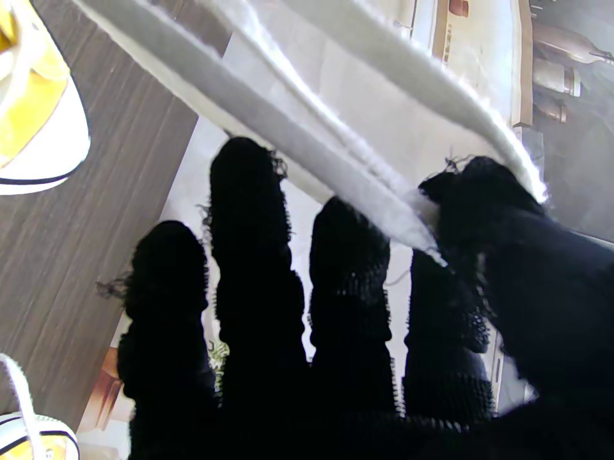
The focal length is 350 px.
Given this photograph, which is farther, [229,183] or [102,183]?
[102,183]

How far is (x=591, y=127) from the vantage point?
26.97 inches

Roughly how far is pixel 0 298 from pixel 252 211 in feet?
0.798

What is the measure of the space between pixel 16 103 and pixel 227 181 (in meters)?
0.102

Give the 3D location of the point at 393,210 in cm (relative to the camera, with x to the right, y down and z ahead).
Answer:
(2.3, -0.5, 9.1)

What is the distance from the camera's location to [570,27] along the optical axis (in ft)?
2.362

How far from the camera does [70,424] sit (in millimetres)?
398

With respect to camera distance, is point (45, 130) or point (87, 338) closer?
point (45, 130)

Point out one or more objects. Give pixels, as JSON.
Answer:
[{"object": "flat white lace", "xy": [306, 137]}]

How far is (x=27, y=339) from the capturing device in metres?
0.278

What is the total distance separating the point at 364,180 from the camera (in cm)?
8.9

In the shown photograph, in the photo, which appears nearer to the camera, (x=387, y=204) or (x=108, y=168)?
(x=387, y=204)

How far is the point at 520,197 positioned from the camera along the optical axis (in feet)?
0.239

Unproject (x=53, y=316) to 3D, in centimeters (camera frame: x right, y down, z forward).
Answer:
(-22.1, 7.6, 30.7)

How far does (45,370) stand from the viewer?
0.318 m

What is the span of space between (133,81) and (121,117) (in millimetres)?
35

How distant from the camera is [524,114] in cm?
67.6

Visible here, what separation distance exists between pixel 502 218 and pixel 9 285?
29.9cm
